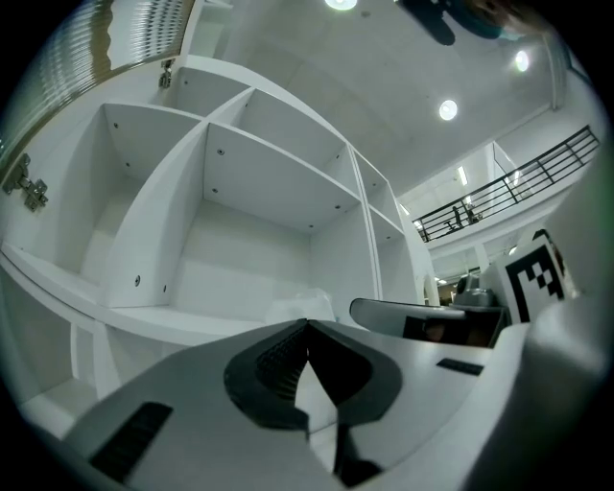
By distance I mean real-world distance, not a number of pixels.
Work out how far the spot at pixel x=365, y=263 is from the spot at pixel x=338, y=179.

approx 32.4 centimetres

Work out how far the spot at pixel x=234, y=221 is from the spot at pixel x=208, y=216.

approx 7.5 centimetres

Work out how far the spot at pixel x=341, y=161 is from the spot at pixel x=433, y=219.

approx 454.8 centimetres

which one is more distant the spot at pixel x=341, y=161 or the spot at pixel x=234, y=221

the spot at pixel x=341, y=161

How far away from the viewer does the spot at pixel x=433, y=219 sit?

I'd estimate 332.7 centimetres.

